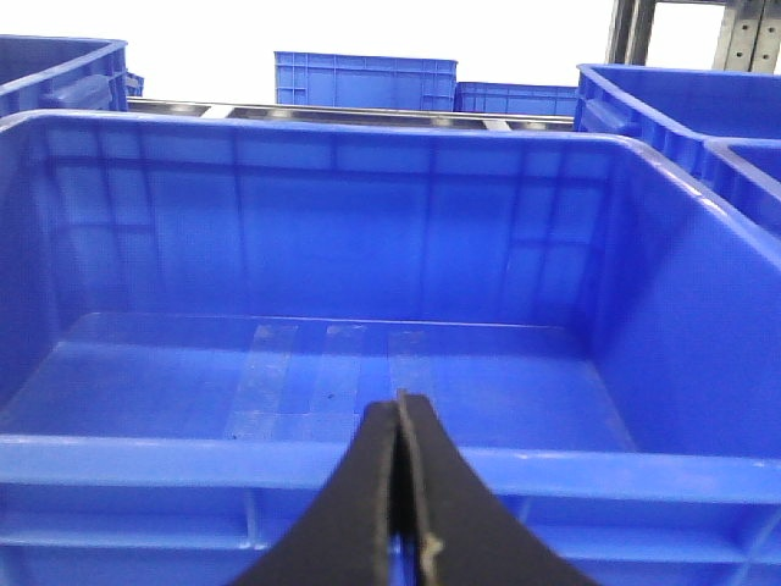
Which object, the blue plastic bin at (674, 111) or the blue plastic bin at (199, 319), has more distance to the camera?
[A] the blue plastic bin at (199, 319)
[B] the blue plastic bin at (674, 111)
B
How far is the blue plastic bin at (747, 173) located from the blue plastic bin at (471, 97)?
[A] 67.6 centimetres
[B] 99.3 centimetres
B
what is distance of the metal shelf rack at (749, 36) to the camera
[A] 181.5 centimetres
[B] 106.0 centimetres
B
